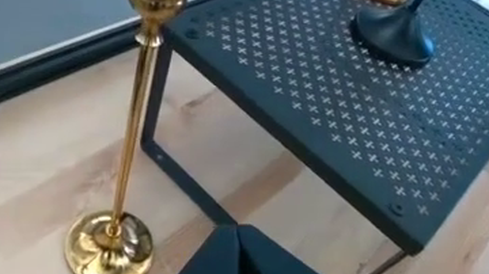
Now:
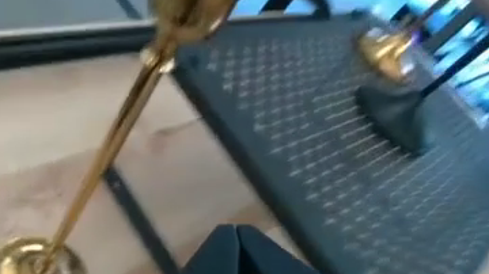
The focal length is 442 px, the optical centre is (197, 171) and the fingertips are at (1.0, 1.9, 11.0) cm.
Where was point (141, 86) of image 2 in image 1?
[142, 66]
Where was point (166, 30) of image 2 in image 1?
[147, 16]
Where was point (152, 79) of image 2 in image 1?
[149, 56]
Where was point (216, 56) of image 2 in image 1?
[213, 23]
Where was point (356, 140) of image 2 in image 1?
[356, 65]
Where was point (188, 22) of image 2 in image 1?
[159, 6]
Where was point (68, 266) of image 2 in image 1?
[134, 231]
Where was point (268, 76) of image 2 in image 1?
[263, 29]
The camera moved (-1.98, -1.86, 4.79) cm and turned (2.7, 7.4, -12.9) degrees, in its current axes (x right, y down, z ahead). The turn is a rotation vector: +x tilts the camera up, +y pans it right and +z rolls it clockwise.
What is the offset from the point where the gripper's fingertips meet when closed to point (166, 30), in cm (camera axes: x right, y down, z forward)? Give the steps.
Match in image 1: (147, 16)
Lens distortion: small
Without the rotation = (147, 16) rotated by (-2.7, -7.4, 12.9) degrees = (124, 23)
Parallax in x = 124 − 166 = -42 px
Pixels from centre = 124 − 197 = -73 px
Depth = (focal length × move right − pixels from centre × move ahead) / parallax = (442 × (-1.98) − (-73) × 4.79) / (-42) = (-875.16 − (-349.67)) / (-42) = -525.49 / (-42) = 12.5 cm
Right of the camera = (x − centre x) × depth / focal length = (166 − 197) × 12.5 / 442 = -0.9 cm
Down from the camera = (y − centre y) × depth / focal length = (30 − 171) × 12.5 / 442 = -4.0 cm
Offset = (right, down, depth) − fingertips = (-0.9, -4.0, 12.5) − (1.0, 1.9, 11.0) = (-1.9, -5.9, 1.5) cm
If I closed now, would that point be between the fingertips? no
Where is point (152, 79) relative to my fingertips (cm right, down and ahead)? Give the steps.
Match in image 1: (149, 56)
Lens distortion: small
Without the rotation = (149, 56) rotated by (-2.7, -7.4, 12.9) degrees = (117, 62)
Parallax in x = 117 − 152 = -35 px
Pixels from centre = 117 − 197 = -80 px
Depth = (focal length × move right − pixels from centre × move ahead) / parallax = (442 × (-1.98) − (-80) × 4.79) / (-35) = (-875.16 − (-383.2)) / (-35) = -491.96 / (-35) = 14.1 cm
Right of the camera = (x − centre x) × depth / focal length = (152 − 197) × 14.1 / 442 = -1.4 cm
Down from the camera = (y − centre y) × depth / focal length = (79 − 171) × 14.1 / 442 = -2.9 cm
Offset = (right, down, depth) − fingertips = (-1.4, -2.9, 14.1) − (1.0, 1.9, 11.0) = (-2.4, -4.8, 3.1) cm
If I closed now, would that point be between the fingertips? no
